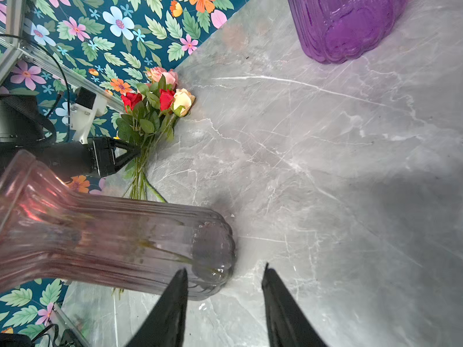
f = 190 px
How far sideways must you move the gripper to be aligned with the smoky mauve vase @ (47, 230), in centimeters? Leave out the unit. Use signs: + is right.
-11

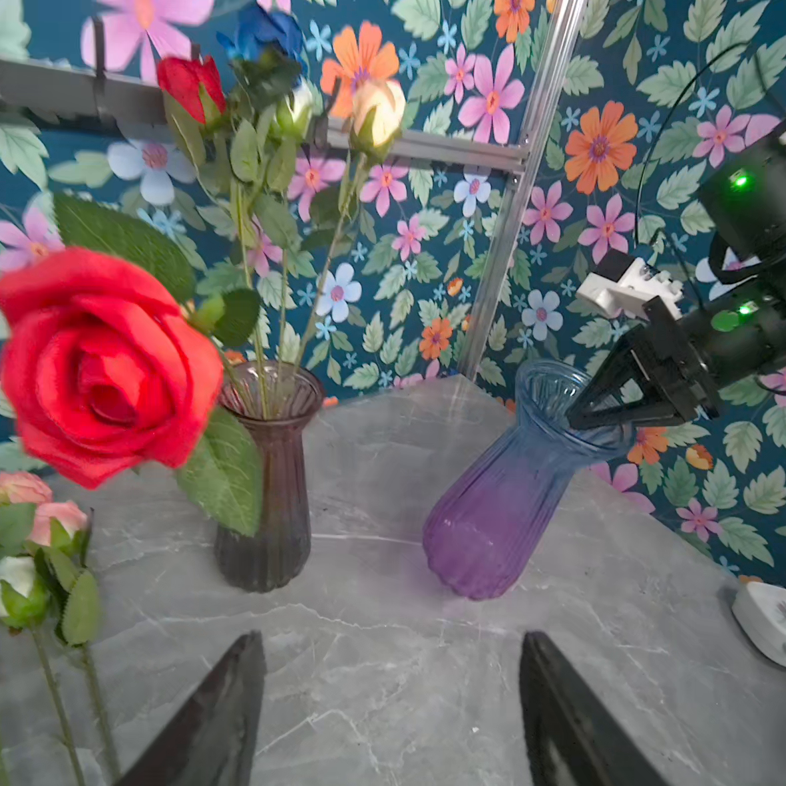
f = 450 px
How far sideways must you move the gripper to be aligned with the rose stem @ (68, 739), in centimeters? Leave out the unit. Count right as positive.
-26

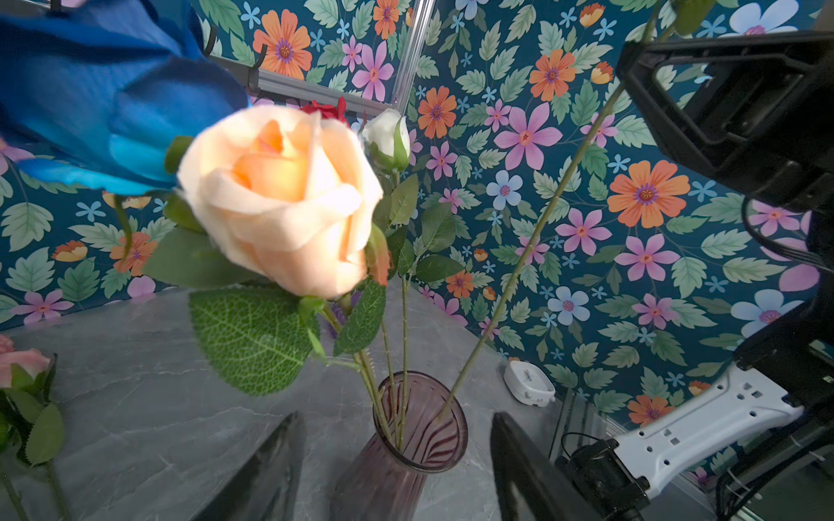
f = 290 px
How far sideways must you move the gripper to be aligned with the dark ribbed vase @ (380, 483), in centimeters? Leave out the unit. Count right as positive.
-2

